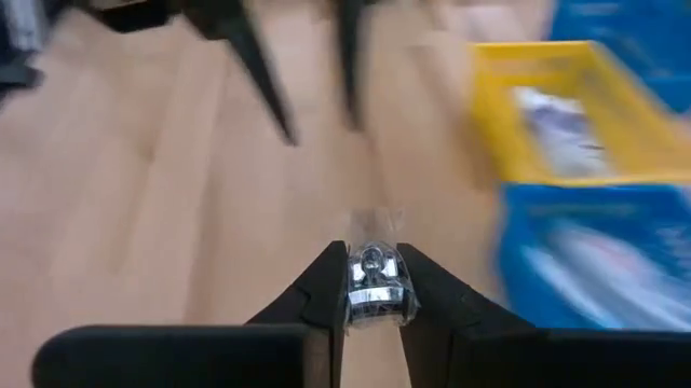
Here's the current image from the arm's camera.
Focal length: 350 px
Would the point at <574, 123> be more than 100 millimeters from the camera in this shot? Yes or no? yes
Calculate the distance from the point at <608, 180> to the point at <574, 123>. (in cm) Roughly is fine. around 10 centimeters
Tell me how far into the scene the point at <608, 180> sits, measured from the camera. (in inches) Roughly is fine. around 8 inches
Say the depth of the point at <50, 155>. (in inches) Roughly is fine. around 11 inches
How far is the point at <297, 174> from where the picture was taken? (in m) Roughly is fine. around 0.28 meters
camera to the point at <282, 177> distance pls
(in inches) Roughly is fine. around 11 inches
